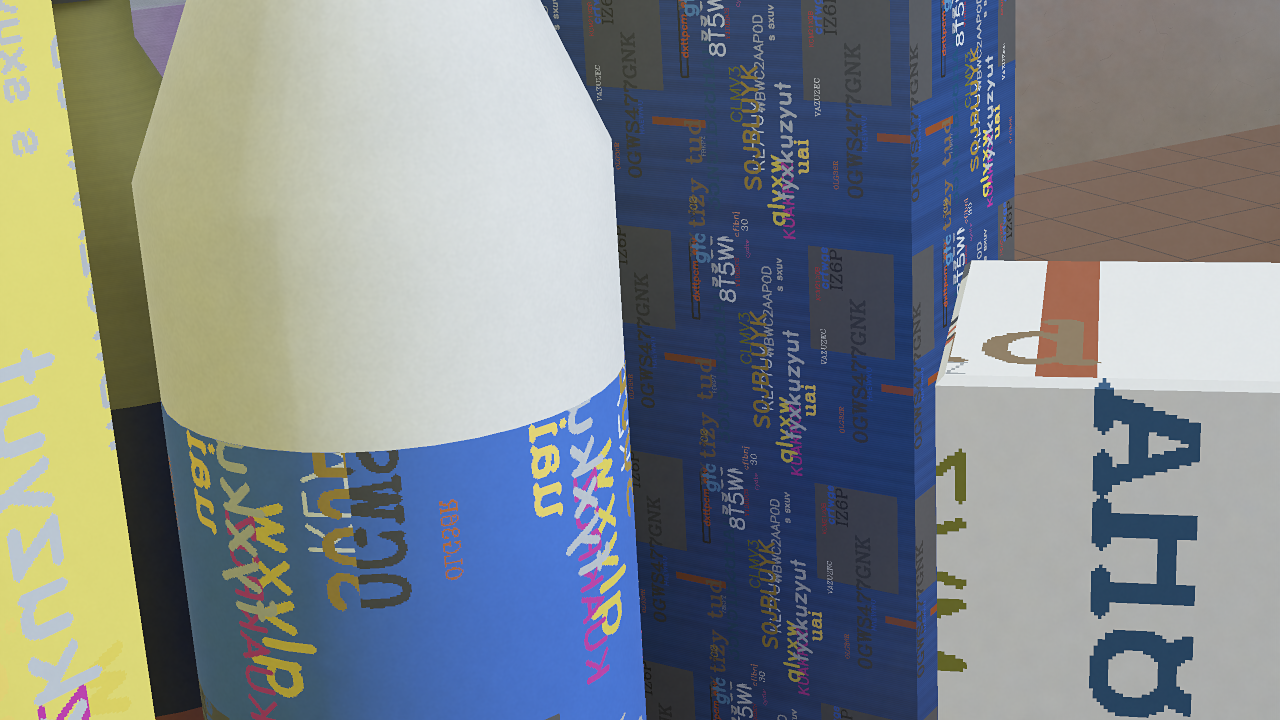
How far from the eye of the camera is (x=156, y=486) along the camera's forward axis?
393 millimetres

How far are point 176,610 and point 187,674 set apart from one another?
0.047ft

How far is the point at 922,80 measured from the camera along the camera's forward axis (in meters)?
0.381

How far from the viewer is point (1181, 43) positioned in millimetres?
2825

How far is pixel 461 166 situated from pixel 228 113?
35 millimetres

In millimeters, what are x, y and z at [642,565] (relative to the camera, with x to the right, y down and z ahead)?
(1, 45, 446)

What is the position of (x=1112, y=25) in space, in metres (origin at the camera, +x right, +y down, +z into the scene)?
(0.664, -0.470, 2.849)

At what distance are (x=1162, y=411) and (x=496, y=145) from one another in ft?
0.447

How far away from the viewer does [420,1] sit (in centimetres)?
29.3

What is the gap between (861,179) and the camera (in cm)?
38.8

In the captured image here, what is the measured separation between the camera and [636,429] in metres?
0.436

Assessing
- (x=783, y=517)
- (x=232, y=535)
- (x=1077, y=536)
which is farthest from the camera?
(x=783, y=517)

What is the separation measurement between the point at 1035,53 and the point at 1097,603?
2796 mm

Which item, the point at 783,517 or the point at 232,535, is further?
the point at 783,517

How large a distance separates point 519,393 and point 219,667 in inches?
2.75

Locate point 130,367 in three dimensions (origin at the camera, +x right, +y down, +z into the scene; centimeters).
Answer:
(-9.7, 0.1, 38.5)

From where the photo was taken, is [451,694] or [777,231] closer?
[451,694]

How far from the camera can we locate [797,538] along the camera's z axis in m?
0.421

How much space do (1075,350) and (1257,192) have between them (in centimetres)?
87.2

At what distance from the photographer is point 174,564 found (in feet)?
1.310

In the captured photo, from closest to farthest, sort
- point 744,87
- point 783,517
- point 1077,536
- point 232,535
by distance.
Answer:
1. point 1077,536
2. point 232,535
3. point 744,87
4. point 783,517

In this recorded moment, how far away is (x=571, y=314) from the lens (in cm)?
30.9

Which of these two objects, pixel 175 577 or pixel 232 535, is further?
pixel 175 577
